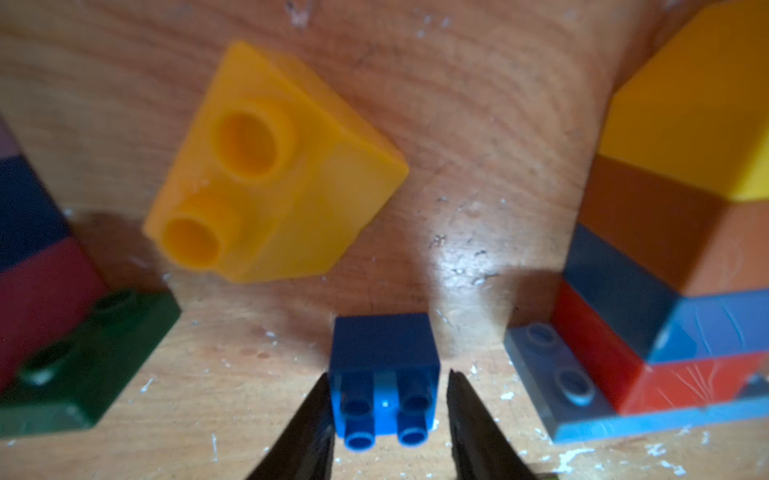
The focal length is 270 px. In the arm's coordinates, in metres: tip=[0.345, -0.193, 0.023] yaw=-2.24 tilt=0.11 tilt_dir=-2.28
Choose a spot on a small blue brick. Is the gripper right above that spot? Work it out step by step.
Small blue brick: at (384, 352)
Going straight down, the gripper lands at: (388, 384)
Gap right in the image ≈ -0.001 m
Gap up in the image ≈ 0.024 m
Image right, in the arm's axes = (cos(yaw), sin(yaw)) = (cos(-2.24), sin(-2.24)) = (-0.620, -0.784)
Image up, in the arm's axes = (-sin(yaw), cos(yaw)) = (0.784, -0.620)
Move = gap right · image right + gap up · image up = -0.001 · (-0.620, -0.784) + 0.024 · (0.784, -0.620) = (0.019, -0.014) m
Goal = tip + move = (0.345, -0.193) + (0.019, -0.014) = (0.364, -0.207) m
Distance to move = √(0.019² + (-0.014)²) = 0.024 m
Lined up (within 0.02 m)? 0.024 ≥ 0.02, so no
